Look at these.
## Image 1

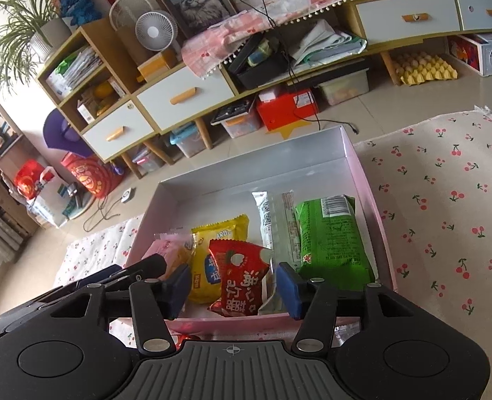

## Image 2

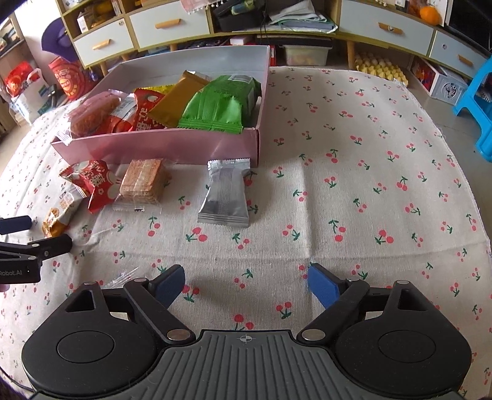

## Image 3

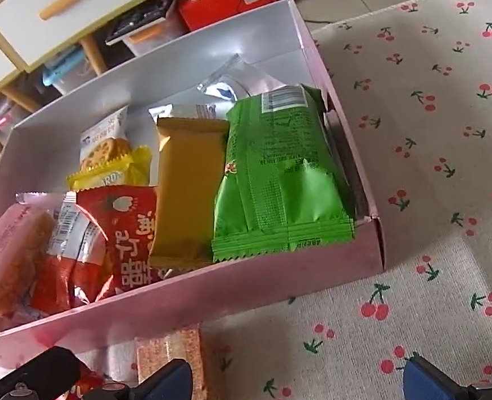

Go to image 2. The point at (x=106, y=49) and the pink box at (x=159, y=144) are 110.6 cm apart.
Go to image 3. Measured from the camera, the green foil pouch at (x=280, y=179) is 15.1 cm away.
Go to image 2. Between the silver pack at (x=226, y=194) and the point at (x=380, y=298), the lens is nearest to the point at (x=380, y=298).
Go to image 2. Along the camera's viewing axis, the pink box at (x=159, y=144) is 18.2 cm out.
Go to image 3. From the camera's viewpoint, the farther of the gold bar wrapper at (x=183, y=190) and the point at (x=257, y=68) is the point at (x=257, y=68).
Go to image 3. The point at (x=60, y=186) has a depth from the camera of 30.3 cm.
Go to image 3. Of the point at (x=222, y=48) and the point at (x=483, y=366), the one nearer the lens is the point at (x=483, y=366).
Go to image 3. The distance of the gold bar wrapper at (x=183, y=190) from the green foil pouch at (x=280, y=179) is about 5.2 cm.
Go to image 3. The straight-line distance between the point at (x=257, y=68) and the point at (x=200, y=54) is 4.8 cm.
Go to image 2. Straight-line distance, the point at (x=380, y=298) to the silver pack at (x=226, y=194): 12.3 cm.
